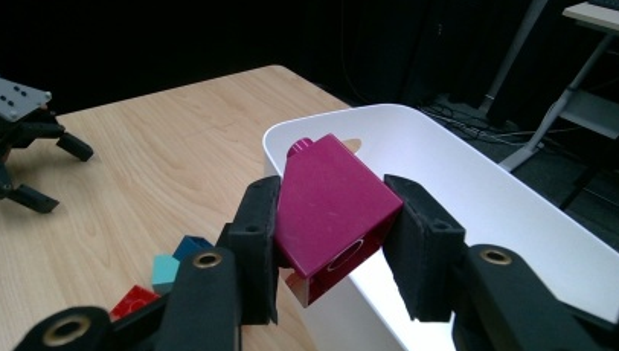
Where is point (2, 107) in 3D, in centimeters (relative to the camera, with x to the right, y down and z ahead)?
(-30.2, -6.7, 31.9)

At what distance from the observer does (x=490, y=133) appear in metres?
1.989

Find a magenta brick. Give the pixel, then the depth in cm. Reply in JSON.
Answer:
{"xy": [334, 209], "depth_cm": 9.1}

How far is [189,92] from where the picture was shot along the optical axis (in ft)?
1.995

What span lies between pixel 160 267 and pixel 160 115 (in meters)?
0.321

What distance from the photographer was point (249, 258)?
0.235 feet

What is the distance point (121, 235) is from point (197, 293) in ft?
1.177

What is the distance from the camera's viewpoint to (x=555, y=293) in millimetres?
267

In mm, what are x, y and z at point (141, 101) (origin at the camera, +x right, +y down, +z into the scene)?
(-291, -128, 565)

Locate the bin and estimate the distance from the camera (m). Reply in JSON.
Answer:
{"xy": [468, 186], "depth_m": 0.317}

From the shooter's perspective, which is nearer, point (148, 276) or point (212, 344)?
point (212, 344)

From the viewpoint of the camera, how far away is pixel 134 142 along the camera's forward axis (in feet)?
1.576

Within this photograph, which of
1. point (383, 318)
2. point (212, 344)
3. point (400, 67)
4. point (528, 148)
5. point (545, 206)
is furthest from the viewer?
point (528, 148)

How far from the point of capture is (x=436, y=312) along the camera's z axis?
0.258 feet

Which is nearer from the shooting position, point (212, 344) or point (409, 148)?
point (212, 344)

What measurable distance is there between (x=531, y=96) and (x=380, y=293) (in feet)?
6.729

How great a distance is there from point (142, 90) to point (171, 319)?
1.141 meters

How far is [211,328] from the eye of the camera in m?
0.050

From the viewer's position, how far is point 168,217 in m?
0.387
